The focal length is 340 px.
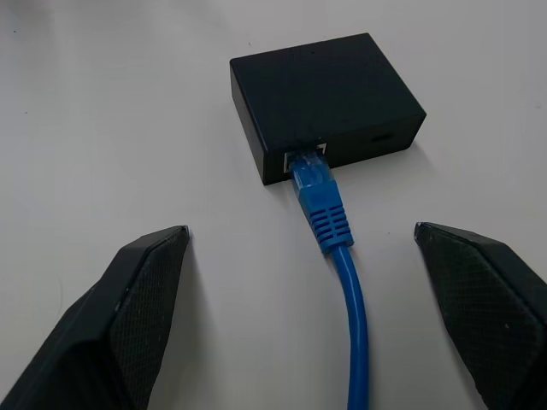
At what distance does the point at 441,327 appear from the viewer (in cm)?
9.2

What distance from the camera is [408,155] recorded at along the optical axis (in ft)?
0.398

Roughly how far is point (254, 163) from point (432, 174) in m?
0.062

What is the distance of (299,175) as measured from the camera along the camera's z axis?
10.4cm

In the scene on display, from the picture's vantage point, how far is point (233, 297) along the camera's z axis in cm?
9.7

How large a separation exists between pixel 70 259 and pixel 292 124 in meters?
0.079

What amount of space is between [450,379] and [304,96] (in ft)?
0.298

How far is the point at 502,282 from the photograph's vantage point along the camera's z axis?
0.209ft

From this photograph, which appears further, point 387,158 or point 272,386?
point 387,158

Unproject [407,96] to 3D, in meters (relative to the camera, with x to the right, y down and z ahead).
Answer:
(0.045, -0.036, 0.110)

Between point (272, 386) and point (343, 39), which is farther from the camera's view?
point (343, 39)

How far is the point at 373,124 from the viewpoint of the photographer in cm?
10.4

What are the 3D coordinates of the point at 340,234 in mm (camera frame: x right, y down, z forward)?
(21, 8, 97)

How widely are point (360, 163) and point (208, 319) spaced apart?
7.2 centimetres

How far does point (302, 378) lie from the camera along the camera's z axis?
87mm

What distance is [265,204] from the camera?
0.367ft
